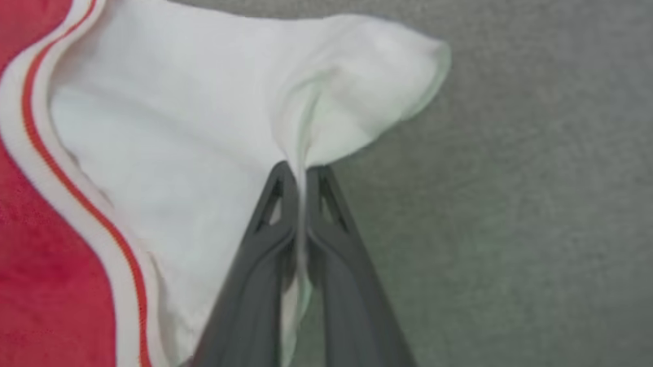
**Distance of the white sleeve at (200, 105) from the lens?**
Close to 13.8 cm.

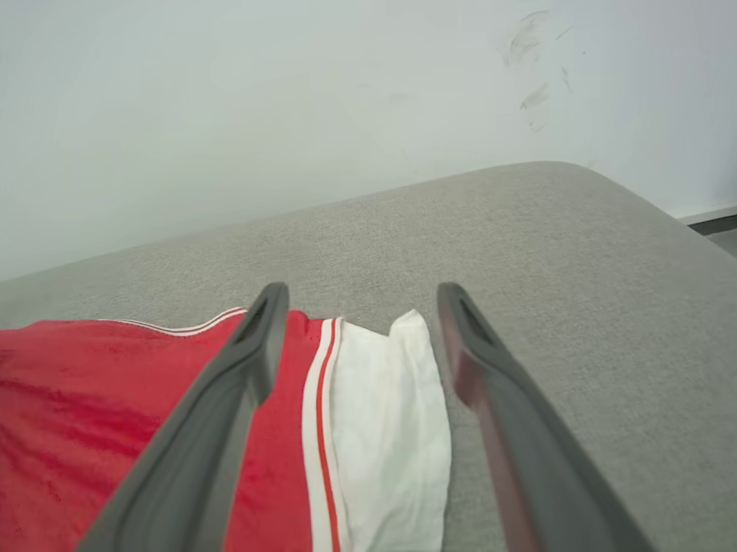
**Distance of the garment at (67, 414) from the lens?**
Close to 23.0 cm.

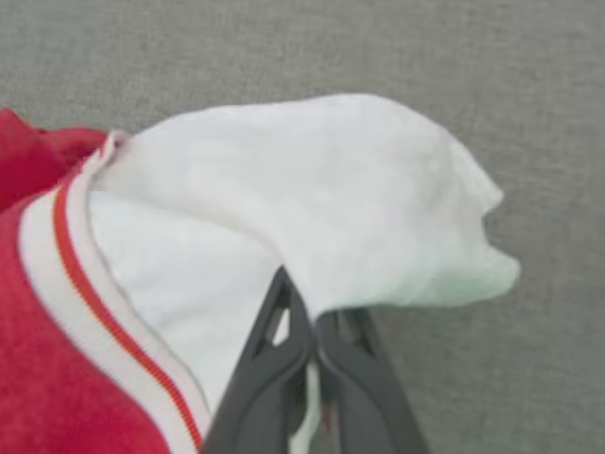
**Distance of the spot at (550, 82) from the lens?**
Close to 18.9 cm.

